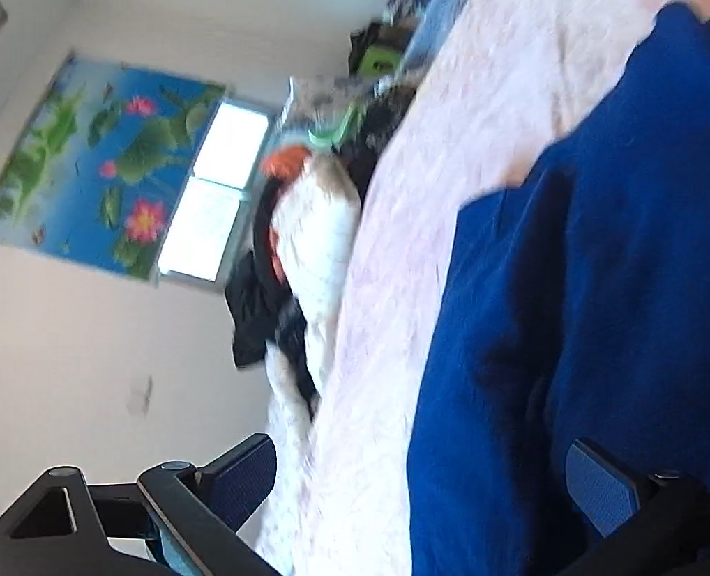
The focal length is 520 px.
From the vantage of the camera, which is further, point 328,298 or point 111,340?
point 111,340

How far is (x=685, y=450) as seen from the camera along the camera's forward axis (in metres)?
0.126

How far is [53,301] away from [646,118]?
8.816 ft

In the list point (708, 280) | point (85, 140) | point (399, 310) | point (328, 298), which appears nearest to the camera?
point (708, 280)

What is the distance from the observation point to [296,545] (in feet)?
2.986

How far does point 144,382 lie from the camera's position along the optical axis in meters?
2.315

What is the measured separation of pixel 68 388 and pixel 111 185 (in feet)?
3.488

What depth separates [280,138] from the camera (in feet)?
8.925

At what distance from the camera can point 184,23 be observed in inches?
114.35

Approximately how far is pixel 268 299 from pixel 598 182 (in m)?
1.237

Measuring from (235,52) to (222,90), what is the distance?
12.18 inches

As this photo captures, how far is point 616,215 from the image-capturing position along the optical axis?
19.6cm

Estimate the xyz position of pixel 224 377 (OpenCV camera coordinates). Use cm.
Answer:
(-63.2, 42.0, 241.4)

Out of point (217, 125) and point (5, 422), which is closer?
point (5, 422)

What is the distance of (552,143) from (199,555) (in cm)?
31.8

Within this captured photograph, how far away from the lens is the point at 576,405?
0.581 ft

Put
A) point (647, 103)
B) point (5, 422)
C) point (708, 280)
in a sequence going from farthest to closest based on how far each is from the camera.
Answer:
point (5, 422)
point (647, 103)
point (708, 280)

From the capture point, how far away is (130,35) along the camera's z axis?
2.809 metres

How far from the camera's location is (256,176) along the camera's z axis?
9.077ft

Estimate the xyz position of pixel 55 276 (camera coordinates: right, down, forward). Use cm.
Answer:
(-153.7, -7.8, 234.2)

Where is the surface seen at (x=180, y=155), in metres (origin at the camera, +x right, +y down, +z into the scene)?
(-0.957, -0.722, 2.666)

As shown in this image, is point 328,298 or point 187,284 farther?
point 187,284

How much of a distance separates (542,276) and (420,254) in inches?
13.25
